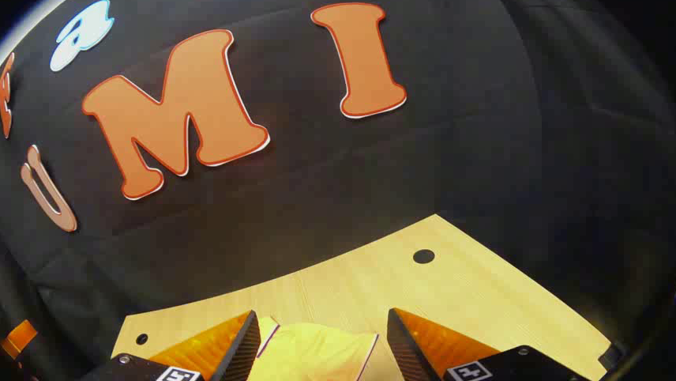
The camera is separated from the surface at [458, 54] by 49.9cm.
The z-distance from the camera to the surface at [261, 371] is 33.9cm.
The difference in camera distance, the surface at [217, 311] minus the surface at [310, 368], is 19.9cm.
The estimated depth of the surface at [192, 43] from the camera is 34.3cm.
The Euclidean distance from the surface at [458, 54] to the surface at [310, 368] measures 83.0cm.
